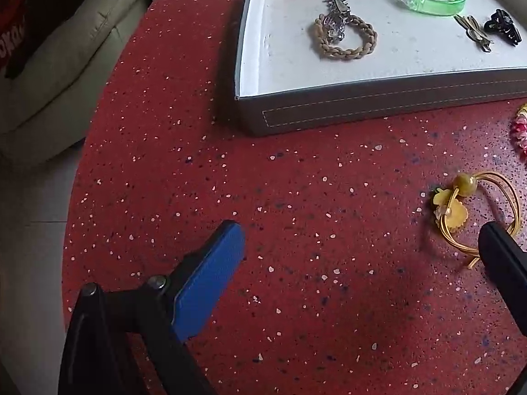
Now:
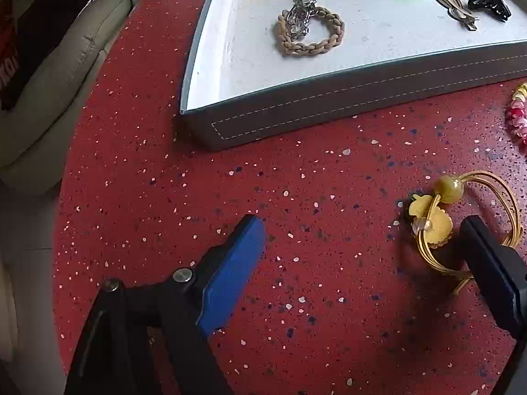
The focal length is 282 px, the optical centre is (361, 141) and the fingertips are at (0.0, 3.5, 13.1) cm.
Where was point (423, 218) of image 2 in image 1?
[444, 207]
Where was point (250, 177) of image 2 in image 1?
[291, 162]
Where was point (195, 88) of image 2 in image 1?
[243, 77]
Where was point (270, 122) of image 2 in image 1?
[312, 115]
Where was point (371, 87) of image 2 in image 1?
[400, 95]
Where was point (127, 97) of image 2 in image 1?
[157, 78]
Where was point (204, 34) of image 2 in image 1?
[246, 27]
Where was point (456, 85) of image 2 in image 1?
[471, 99]
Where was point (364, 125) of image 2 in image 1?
[393, 126]
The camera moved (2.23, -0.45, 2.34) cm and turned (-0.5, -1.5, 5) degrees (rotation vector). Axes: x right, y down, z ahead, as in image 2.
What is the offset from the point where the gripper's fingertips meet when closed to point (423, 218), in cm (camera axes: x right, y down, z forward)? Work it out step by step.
Match in image 1: (444, 207)
Lens distortion: too large to triangulate
Depth ≈ 11.1 cm
Right of the camera ≈ 2.6 cm
Down from the camera ≈ 3.2 cm
Offset = (right, down, depth) - fingertips = (2.6, 3.2, 11.1) - (0.0, 3.5, 13.1) = (2.6, -0.3, -2.0) cm
Is that point where the fingertips would close? maybe
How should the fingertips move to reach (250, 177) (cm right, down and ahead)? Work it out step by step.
Match in image 1: (291, 162)
Lens distortion: too large to triangulate
Depth ≈ 13.7 cm
Right of the camera ≈ -5.8 cm
Down from the camera ≈ 1.8 cm
Offset = (right, down, depth) - fingertips = (-5.8, 1.8, 13.7) - (0.0, 3.5, 13.1) = (-5.8, -1.7, 0.6) cm
Is that point where the fingertips would close? no
